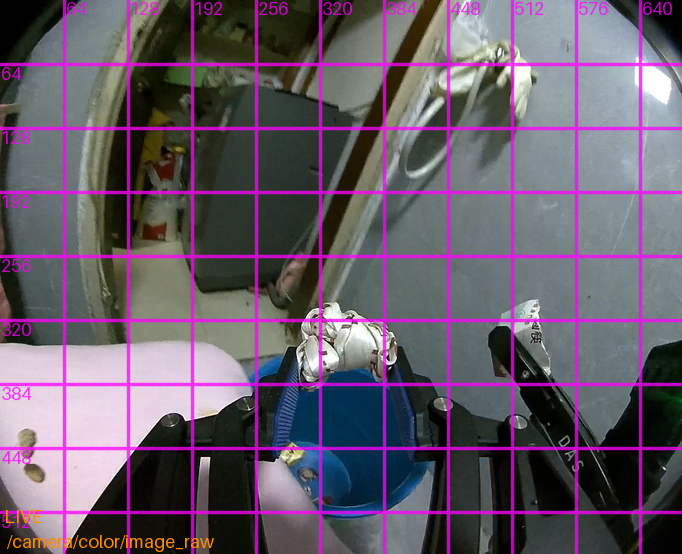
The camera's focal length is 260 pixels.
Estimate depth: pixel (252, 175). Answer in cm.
83.5
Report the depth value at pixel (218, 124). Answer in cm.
76.6
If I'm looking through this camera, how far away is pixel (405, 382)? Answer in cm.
9.3
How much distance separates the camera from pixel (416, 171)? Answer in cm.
64.5
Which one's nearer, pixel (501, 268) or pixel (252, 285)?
pixel (501, 268)
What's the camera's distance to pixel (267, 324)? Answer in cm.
104.4
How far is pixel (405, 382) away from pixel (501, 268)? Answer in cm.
60.2
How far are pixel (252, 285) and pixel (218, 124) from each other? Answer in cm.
72.6
